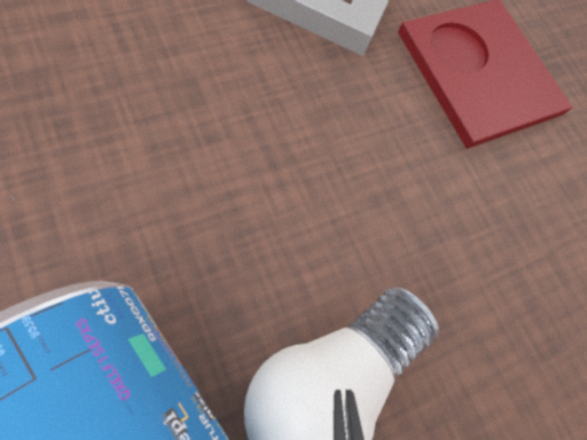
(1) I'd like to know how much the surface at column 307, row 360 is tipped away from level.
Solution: 46°
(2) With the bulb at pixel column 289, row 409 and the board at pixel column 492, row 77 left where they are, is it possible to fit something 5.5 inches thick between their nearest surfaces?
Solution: no
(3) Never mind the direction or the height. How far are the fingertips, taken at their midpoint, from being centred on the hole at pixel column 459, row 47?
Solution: 7.8 inches
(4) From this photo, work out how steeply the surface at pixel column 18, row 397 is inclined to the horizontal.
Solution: 4°
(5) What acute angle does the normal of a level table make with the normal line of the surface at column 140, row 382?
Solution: 44°
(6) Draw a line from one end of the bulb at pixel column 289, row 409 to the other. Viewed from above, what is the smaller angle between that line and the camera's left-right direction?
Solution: 41°
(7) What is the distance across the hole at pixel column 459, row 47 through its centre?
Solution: 1.3 inches
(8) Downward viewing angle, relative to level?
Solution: 67°
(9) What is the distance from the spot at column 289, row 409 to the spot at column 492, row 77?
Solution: 8.0 inches
